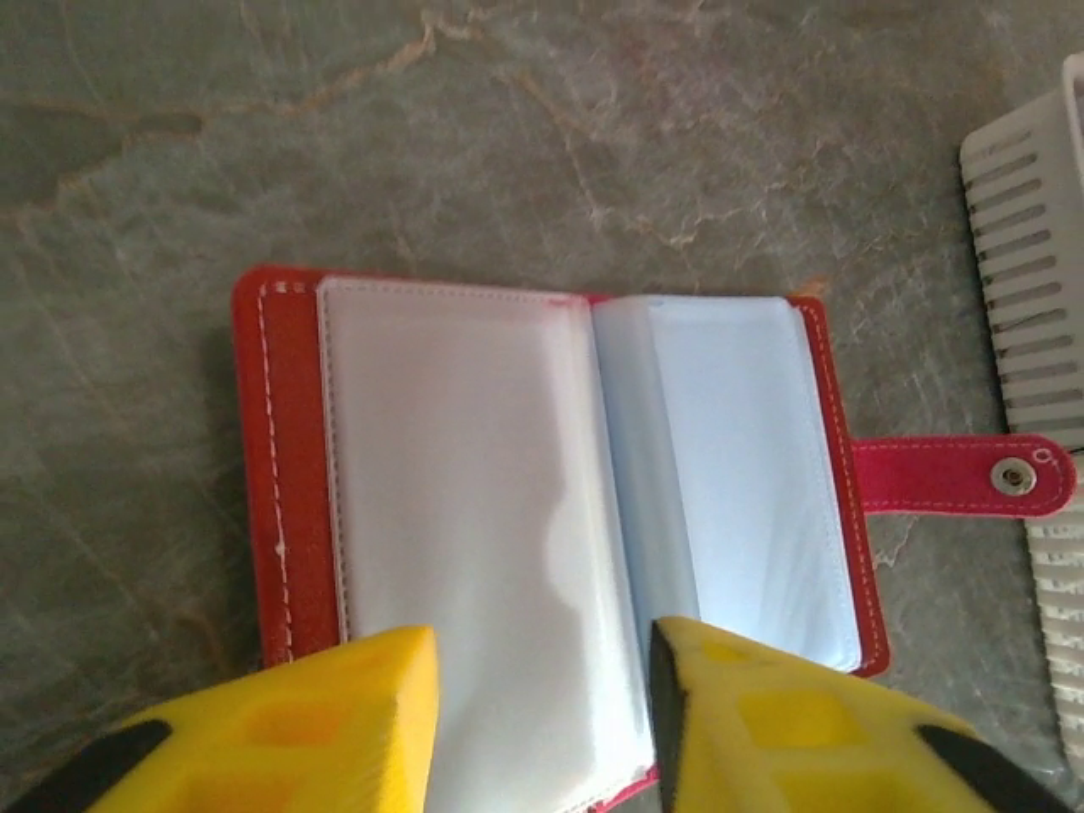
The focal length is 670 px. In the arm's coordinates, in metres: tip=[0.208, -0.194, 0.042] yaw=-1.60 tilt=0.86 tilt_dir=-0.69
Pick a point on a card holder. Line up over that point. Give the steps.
Card holder: pixel (559, 542)
Where the gripper would land: (472, 637)
Error right in the image ~ 0.019 m
Error up in the image ~ 0.016 m
Image right, in the arm's axes = (cos(yaw), sin(yaw)) = (cos(-1.60), sin(-1.60)) = (-0.029, -1.000)
Image up, in the arm's axes = (-sin(yaw), cos(yaw)) = (1.000, -0.029)
Move = error right * image right + error up * image up = 0.019 * (-0.029, -1.000) + 0.016 * (1.000, -0.029) = (0.015, -0.019) m
Goal = tip + move = (0.208, -0.194) + (0.015, -0.019) = (0.223, -0.213) m
Distance to move = sqrt(0.015**2 + (-0.019)**2) = 0.024 m
Lined up before the move (within 0.02 m)? 0.024 >= 0.02, so no
